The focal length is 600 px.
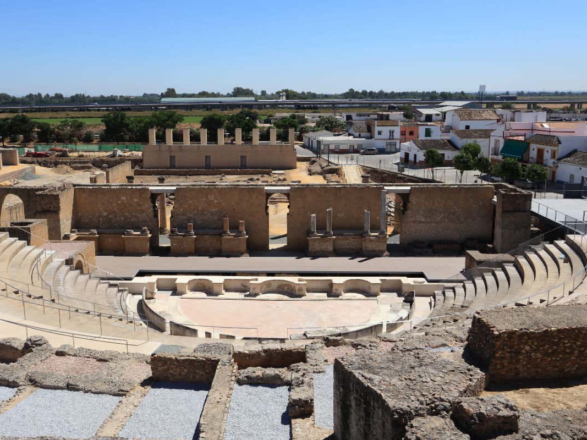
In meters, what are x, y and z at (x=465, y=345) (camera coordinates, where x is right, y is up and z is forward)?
(3.75, -2.75, 13.05)

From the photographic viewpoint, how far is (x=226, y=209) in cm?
3052

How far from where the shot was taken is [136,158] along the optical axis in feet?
194

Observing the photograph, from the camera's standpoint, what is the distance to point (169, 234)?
3081 centimetres

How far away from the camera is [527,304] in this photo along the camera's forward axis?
17.4m

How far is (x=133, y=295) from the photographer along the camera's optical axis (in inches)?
942

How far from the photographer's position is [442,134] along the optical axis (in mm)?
65505

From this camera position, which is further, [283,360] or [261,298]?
[261,298]

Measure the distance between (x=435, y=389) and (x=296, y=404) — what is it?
3.07 metres

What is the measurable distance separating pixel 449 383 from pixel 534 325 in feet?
9.41

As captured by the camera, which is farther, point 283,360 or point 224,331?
point 224,331

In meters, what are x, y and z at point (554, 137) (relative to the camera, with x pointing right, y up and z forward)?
(17.78, 5.61, 40.80)

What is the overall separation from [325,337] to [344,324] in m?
4.21

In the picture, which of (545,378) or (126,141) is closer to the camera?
(545,378)

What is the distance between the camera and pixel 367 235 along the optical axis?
29.5m

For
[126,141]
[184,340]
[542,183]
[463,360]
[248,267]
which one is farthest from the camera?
[126,141]

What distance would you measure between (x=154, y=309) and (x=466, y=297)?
37.5 feet

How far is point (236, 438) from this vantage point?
35.4 ft

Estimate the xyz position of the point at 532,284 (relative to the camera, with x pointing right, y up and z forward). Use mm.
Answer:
(8194, -2200, 20534)

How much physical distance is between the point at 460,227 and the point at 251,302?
13.5m

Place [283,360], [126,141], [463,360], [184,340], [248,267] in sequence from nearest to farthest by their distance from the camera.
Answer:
[463,360] → [283,360] → [184,340] → [248,267] → [126,141]

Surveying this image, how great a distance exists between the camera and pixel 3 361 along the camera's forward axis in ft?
47.7

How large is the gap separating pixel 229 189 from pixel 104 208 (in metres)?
6.52
